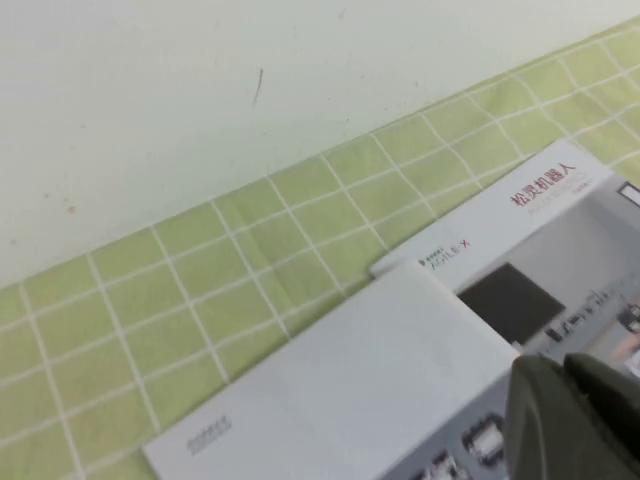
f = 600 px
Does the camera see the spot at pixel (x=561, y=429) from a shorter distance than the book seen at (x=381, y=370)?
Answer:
yes
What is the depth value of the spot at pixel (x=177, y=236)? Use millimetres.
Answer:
489 millimetres from the camera.
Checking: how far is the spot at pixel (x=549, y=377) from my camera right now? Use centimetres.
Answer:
The depth is 9.8 centimetres.
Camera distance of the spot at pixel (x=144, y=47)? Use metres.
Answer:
The depth is 0.363 metres.
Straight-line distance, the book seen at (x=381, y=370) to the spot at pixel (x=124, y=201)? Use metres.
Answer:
Around 0.223 metres.
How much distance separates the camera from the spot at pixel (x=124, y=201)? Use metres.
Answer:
About 0.447 metres from the camera.
